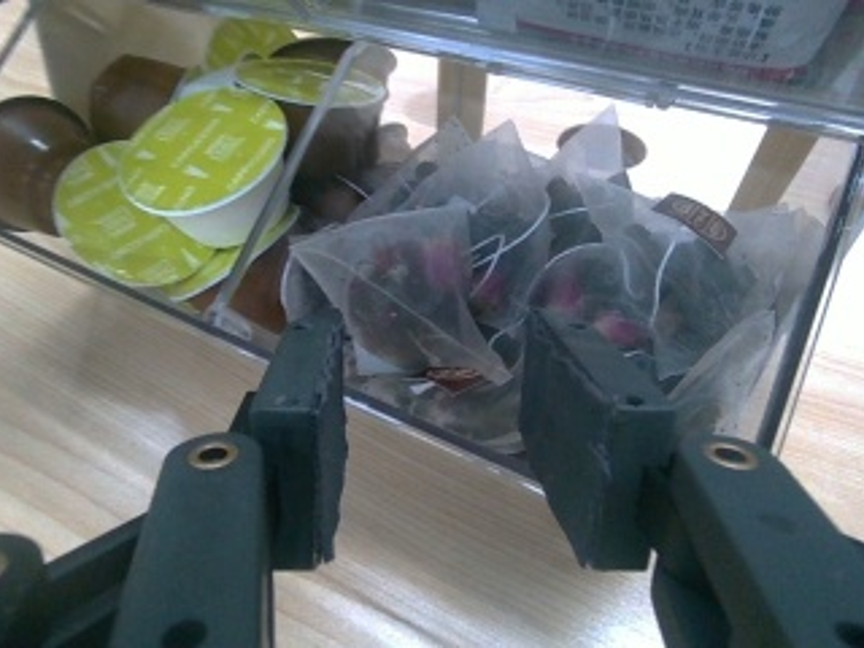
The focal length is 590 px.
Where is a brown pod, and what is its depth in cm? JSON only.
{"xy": [133, 87], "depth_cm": 22.3}
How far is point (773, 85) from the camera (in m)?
0.11
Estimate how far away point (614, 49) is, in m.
0.12
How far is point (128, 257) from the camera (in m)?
0.19
